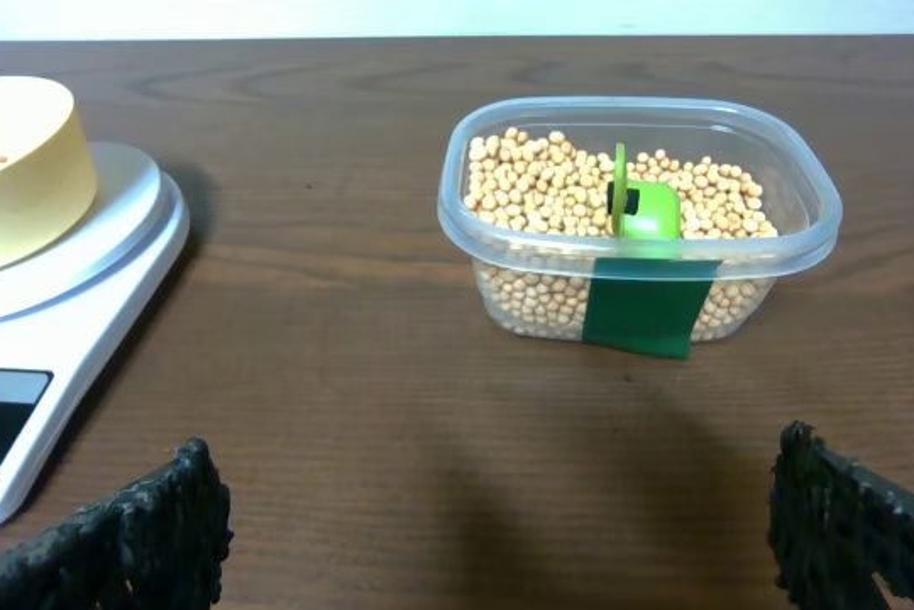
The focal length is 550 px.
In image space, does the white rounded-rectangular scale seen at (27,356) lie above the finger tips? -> Yes.
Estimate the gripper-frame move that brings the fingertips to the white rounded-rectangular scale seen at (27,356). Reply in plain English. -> The hand-frame displacement from the fingertips to the white rounded-rectangular scale seen at (27,356) is 19.9 cm to the left, 4.7 cm down and 13.0 cm forward.
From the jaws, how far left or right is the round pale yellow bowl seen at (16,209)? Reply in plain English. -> Taken left-right from the claw, the round pale yellow bowl seen at (16,209) is located 20.1 cm to the left.
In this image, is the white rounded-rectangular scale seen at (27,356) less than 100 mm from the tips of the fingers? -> No
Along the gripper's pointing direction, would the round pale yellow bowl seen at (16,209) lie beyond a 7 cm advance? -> Yes
